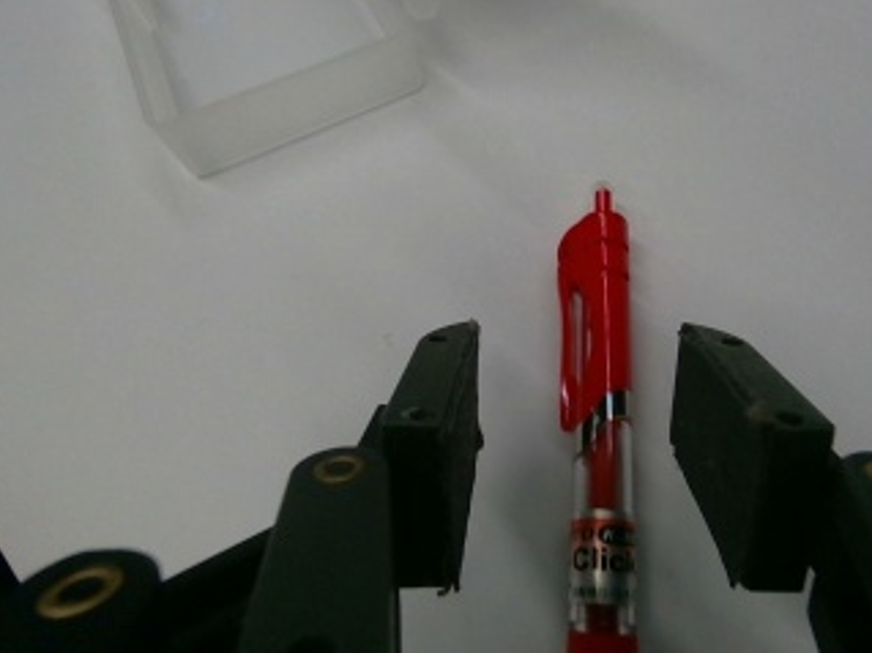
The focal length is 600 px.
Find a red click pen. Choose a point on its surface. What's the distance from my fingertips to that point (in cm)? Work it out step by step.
Where the fingertips would meet: at (565, 370), depth ≈ 11.2 cm
Red click pen: at (594, 326), depth ≈ 12.6 cm
Ahead = object depth − fingertip depth = 12.6 − 11.2 = 1.4 cm
Right of the fingertips ≈ 0.7 cm
Down from the fingertips ≈ -0.8 cm
Total distance = √(ahead² + right² + down²) = √(1.4² + 0.7² + (-0.8)²) = 1.8 cm
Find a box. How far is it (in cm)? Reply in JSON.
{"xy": [280, 80], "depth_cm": 14.8}
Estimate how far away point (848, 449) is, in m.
0.118
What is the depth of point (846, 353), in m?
0.128
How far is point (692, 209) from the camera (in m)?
0.147
